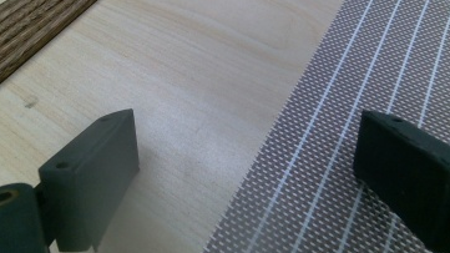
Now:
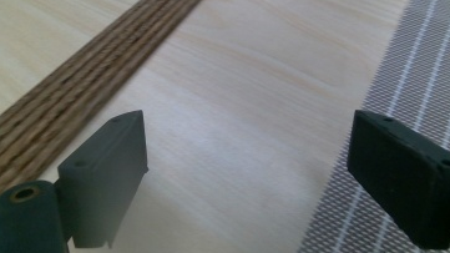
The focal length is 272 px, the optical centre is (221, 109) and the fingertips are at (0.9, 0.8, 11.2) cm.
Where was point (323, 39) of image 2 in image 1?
[270, 1]
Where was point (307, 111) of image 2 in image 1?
[245, 74]
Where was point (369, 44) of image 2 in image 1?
[318, 7]
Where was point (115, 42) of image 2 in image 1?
[37, 1]
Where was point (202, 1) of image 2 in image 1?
out of view
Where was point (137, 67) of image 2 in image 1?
[62, 29]
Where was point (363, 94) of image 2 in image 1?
[308, 56]
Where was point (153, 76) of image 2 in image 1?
[79, 38]
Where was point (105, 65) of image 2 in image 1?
[22, 24]
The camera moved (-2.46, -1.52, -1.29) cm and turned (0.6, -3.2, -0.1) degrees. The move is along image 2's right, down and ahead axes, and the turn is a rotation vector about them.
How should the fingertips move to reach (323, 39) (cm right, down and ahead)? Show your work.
Match in image 1: (270, 1)
Lens distortion: small
Corrected for the turn = (270, 1) rotated by (-0.6, 3.2, 0.1) degrees = (286, 3)
Parallax in x = 286 − 323 = -37 px
Pixels from centre = 286 − 221 = 65 px
Depth = (focal length × move right − pixels from centre × move ahead) ÷ parallax = (272 × (-2.46) − 65 × (-1.29)) ÷ (-37) = (-669.12 − (-83.85)) ÷ (-37) = -585.27 ÷ (-37) = 15.8 cm
Right of the camera = (x − centre x) × depth ÷ focal length = (323 − 221) × 15.8 ÷ 272 = 5.9 cm
Down from the camera = (y − centre y) × depth ÷ focal length = (39 − 109) × 15.8 ÷ 272 = -4.1 cm
From the fingertips = (right, down, depth) − fingertips = (5.9, -4.1, 15.8) − (0.9, 0.8, 11.2) = (5.0, -4.9, 4.6) cm
Between the fingers? no
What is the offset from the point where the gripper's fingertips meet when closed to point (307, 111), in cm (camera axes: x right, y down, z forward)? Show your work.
Match in image 1: (245, 74)
Lens distortion: small
Corrected for the turn = (245, 74) rotated by (-0.6, 3.2, 0.1) degrees = (260, 77)
Parallax in x = 260 − 307 = -47 px
Pixels from centre = 260 − 221 = 39 px
Depth = (focal length × move right − pixels from centre × move ahead) ÷ parallax = (272 × (-2.46) − 39 × (-1.29)) ÷ (-47) = (-669.12 − (-50.31)) ÷ (-47) = -618.81 ÷ (-47) = 13.2 cm
Right of the camera = (x − centre x) × depth ÷ focal length = (307 − 221) × 13.2 ÷ 272 = 4.2 cm
Down from the camera = (y − centre y) × depth ÷ focal length = (111 − 109) × 13.2 ÷ 272 = 0.1 cm
From the fingertips = (right, down, depth) − fingertips = (4.2, 0.1, 13.2) − (0.9, 0.8, 11.2) = (3.3, -0.7, 2.0) cm
Between the fingers? no
